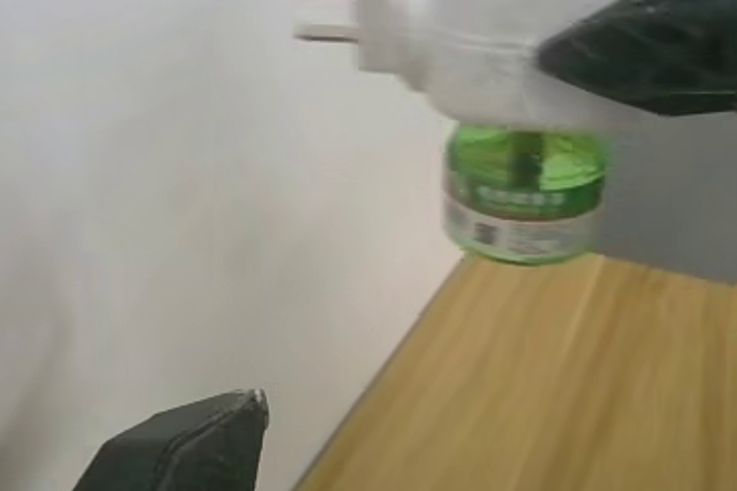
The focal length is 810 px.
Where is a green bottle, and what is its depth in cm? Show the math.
Location: (526, 190)
Edge pixels: (445, 191), (600, 202)
Size in the image = sqrt((600 - 445)^2 + (202 - 191)^2) = 155 px
Physical size ≈ 3.8 cm
Depth = focal length * physical size / size in the image = 810 * 3.8 / 155 = 19.9 cm
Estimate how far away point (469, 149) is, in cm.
18.8
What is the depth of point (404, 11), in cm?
16.2
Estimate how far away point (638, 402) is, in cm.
47.0
